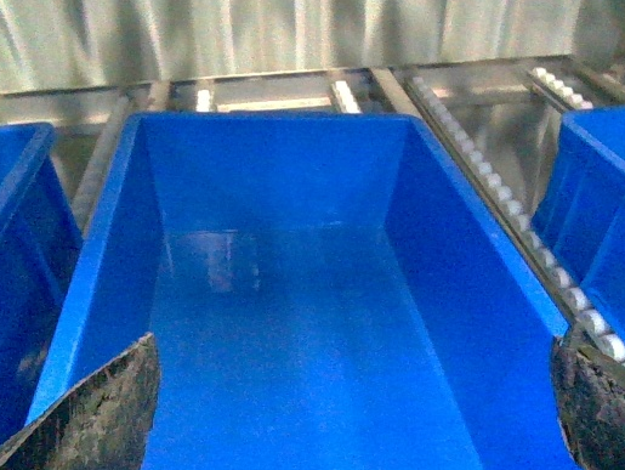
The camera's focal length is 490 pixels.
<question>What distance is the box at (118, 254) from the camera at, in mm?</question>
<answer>431 millimeters</answer>
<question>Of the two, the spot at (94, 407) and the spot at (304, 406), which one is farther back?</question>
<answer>the spot at (304, 406)</answer>
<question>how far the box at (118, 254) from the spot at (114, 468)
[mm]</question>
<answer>376 millimeters</answer>
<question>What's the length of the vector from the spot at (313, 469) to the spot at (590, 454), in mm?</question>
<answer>377 millimeters</answer>
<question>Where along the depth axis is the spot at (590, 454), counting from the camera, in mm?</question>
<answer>86 millimeters</answer>
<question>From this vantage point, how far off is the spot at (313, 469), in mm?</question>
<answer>420 millimeters</answer>
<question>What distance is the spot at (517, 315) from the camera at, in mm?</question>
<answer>384 millimeters</answer>
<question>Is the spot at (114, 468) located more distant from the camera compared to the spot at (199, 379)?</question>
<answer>no</answer>
